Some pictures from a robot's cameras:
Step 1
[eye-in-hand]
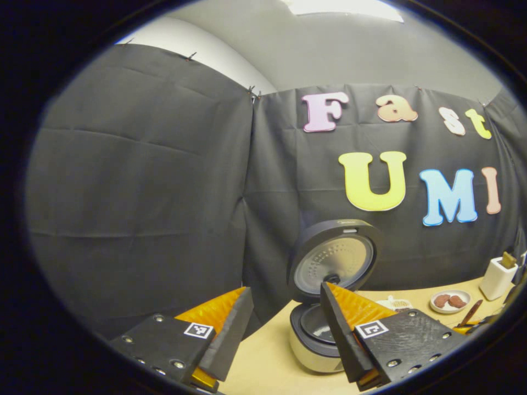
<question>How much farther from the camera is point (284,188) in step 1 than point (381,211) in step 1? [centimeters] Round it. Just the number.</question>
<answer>23</answer>
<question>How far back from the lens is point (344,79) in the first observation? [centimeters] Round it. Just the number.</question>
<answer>191</answer>
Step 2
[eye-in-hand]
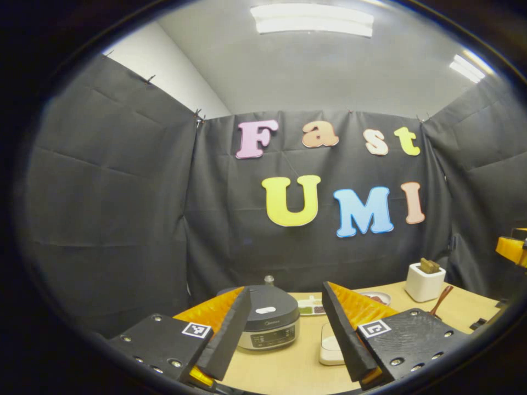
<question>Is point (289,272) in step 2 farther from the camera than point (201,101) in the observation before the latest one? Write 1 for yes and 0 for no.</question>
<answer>1</answer>
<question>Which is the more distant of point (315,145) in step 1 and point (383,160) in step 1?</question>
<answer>point (315,145) in step 1</answer>
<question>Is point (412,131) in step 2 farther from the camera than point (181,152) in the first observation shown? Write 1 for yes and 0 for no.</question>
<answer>1</answer>
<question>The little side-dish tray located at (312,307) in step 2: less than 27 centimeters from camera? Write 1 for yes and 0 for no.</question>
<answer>0</answer>
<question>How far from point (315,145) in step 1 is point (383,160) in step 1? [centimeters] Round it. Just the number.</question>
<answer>38</answer>
